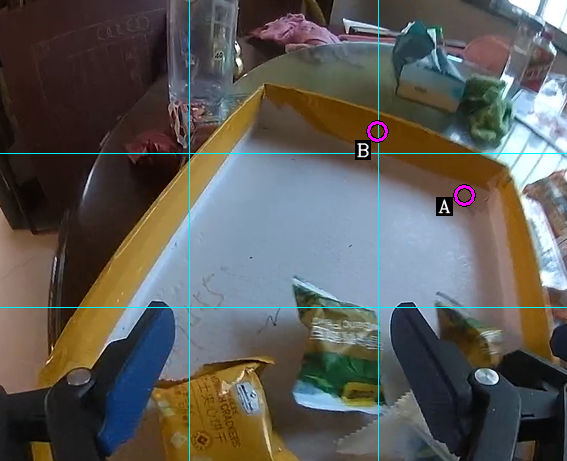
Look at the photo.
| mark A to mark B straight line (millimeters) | 94 |
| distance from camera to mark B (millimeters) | 276 |
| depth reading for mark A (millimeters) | 270 |
